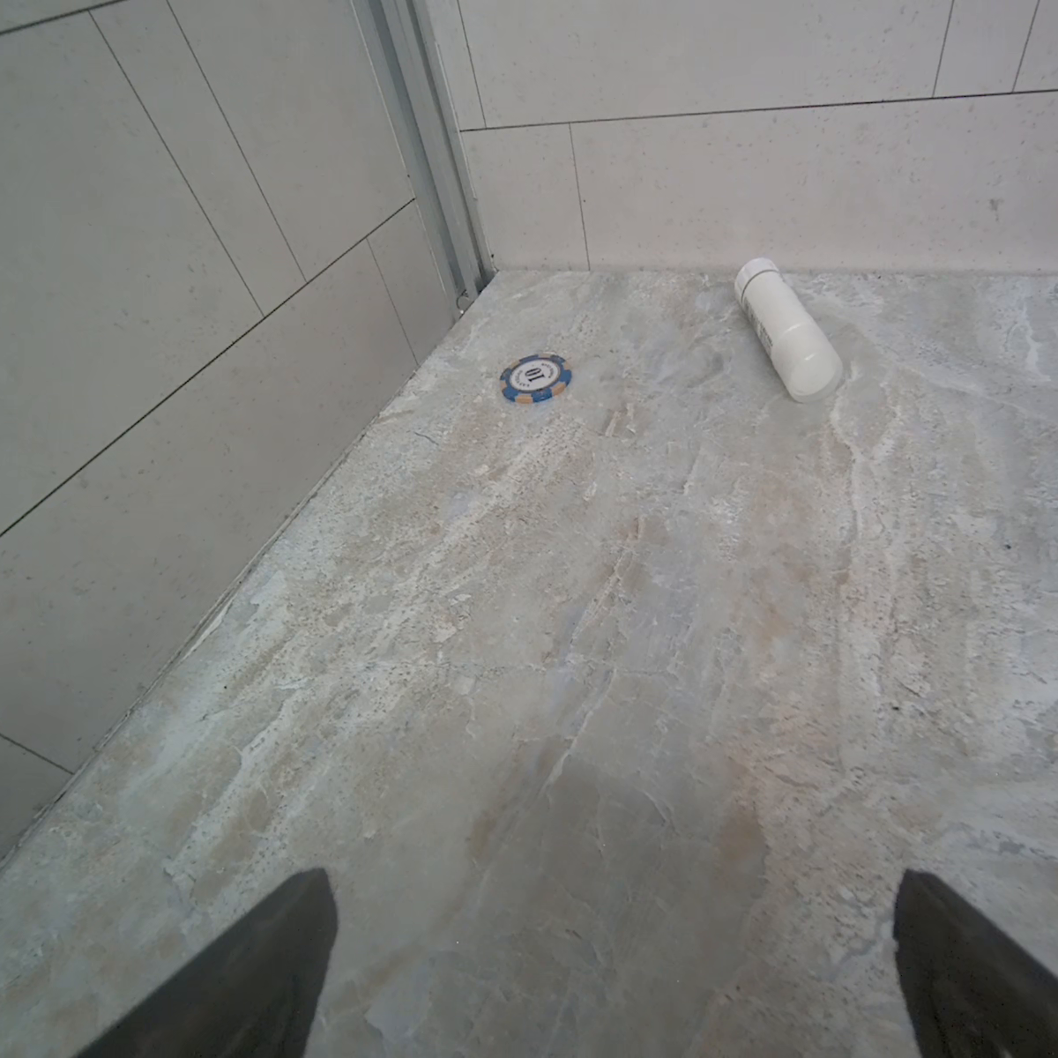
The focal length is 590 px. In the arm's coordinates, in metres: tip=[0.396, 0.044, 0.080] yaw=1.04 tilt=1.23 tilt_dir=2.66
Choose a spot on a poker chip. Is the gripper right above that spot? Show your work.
Poker chip: pixel (535, 380)
Where the gripper would land: (647, 989)
Offset right in the picture ≈ -0.051 m
Offset up in the picture ≈ 0.273 m
Picture right, in the arm's axes = (cos(yaw), sin(yaw)) = (cos(1.04), sin(1.04)) = (0.506, 0.862)
Picture up, in the arm's axes = (-sin(yaw), cos(yaw)) = (-0.862, 0.506)
Move = offset right × picture right + offset up × picture up = -0.051 × (0.506, 0.862) + 0.273 × (-0.862, 0.506) = (-0.261, 0.094) m
New position = tip + move = (0.396, 0.044) + (-0.261, 0.094) = (0.135, 0.138) m
Length of the move = √((-0.261)² + 0.094²) = 0.277 m
Lined up (within 0.02 m)? 0.277 ≥ 0.02, so no
